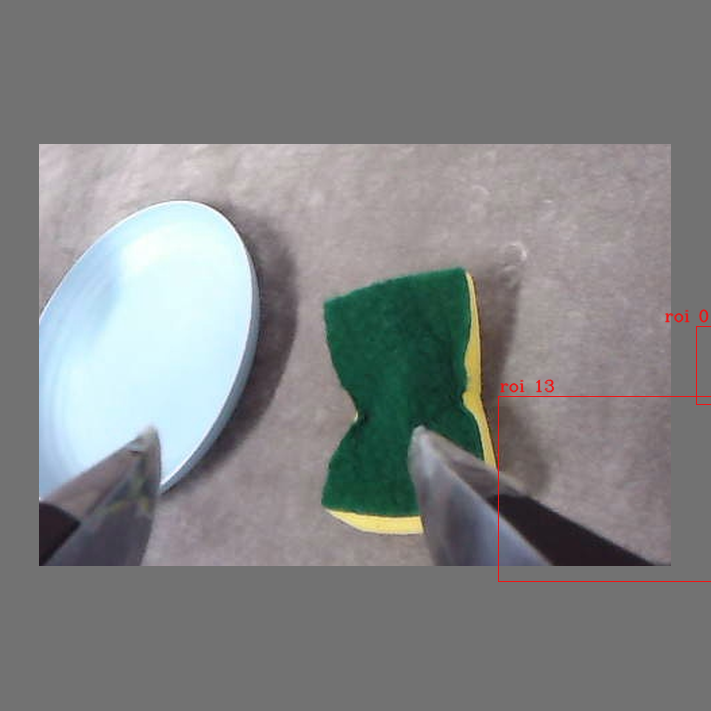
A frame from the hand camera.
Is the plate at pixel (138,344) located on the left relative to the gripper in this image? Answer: Yes.
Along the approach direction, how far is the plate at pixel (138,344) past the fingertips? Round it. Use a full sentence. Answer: Counting only the direction the gripper points, the plate at pixel (138,344) is ahead of the jaw tips by 26 centimetres.
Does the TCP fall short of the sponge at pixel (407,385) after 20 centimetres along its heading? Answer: No.
